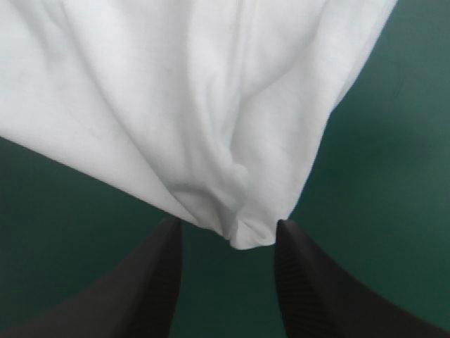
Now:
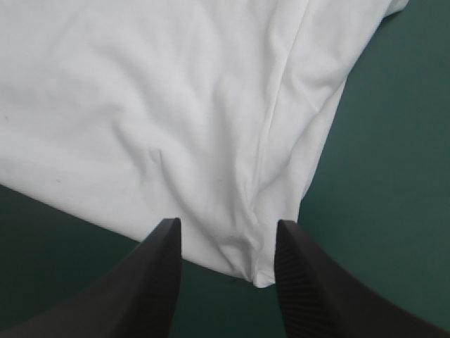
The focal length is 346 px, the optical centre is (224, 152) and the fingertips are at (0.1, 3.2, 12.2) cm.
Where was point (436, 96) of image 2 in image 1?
out of view
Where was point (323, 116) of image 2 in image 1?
out of view
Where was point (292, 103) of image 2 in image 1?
out of view
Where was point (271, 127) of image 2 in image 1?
out of view
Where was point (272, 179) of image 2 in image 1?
[273, 75]
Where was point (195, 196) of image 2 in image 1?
[129, 100]
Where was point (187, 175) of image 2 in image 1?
[112, 56]
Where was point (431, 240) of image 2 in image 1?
out of view
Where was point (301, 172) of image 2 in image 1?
[340, 58]
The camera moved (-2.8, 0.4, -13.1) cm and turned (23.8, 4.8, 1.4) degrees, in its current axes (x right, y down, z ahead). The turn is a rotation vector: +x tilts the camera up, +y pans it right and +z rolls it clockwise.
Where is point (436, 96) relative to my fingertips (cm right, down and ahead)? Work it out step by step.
In image 1: out of view, so can't triangulate
Depth by eye ≈ 25.5 cm
Right of the camera ≈ 15.4 cm
Down from the camera ≈ -4.1 cm
Offset = (right, down, depth) − fingertips = (15.4, -4.1, 25.5) − (0.1, 3.2, 12.2) = (15.3, -7.3, 13.3) cm
Would the fingertips close on that exact spot? no
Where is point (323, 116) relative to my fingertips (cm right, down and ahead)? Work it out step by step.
In image 1: out of view, so can't triangulate
Depth by eye ≈ 26.2 cm
Right of the camera = (x − centre x) × depth ÷ focal length = (323 − 224) × 26.2 ÷ 346 = 7.5 cm
Down from the camera = (y − centre y) × depth ÷ focal length = (116 − 152) × 26.2 ÷ 346 = -2.7 cm
Offset = (right, down, depth) − fingertips = (7.5, -2.7, 26.2) − (0.1, 3.2, 12.2) = (7.4, -5.9, 14.0) cm
Would the fingertips close on that exact spot? no
